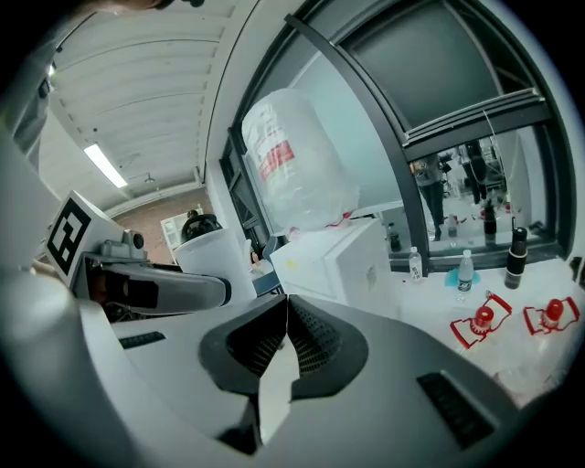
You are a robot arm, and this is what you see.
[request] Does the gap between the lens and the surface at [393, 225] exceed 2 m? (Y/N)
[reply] N
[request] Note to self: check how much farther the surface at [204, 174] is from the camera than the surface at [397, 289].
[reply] 2.3 m
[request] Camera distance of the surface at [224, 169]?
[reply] 2.6 m
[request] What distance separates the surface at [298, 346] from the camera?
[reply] 0.1 m
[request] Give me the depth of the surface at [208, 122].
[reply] 1.6 m
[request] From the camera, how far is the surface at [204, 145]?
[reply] 2.1 m
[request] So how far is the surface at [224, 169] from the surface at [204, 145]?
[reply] 0.6 m
